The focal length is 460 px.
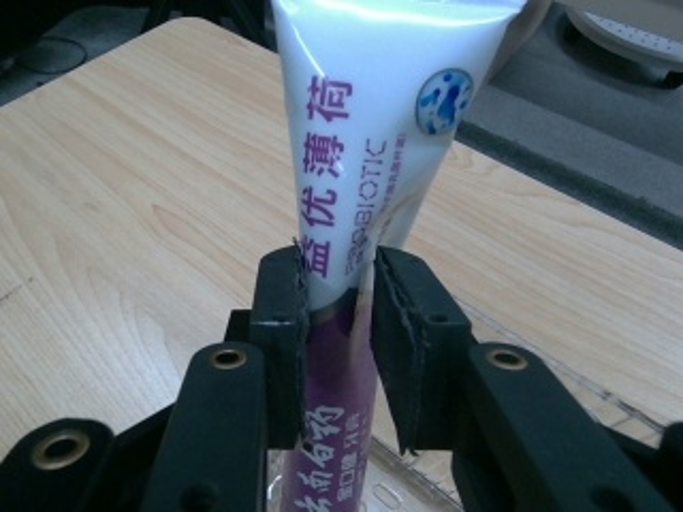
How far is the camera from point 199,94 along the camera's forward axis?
0.350 metres

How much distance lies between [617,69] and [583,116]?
12.06 inches

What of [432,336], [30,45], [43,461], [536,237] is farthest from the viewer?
[30,45]

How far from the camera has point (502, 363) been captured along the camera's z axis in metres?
0.074

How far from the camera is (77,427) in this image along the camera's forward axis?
0.059m

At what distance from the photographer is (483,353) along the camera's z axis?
75 millimetres

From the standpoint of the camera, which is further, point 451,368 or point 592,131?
point 592,131

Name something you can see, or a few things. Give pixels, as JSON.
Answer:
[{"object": "clear container", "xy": [583, 402]}]

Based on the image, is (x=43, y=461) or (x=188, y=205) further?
(x=188, y=205)

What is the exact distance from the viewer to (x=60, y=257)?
0.252 meters

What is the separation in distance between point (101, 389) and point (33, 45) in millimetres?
1534

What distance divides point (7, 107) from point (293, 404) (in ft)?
1.198

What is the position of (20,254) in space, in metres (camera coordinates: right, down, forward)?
(-0.185, -0.001, 0.249)

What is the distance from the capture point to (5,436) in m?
0.194

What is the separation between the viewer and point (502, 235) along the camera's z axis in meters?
0.299

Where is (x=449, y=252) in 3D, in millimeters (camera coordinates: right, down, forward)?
(64, -2, 286)

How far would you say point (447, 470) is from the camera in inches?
8.31

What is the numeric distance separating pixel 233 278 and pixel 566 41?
172.5 centimetres
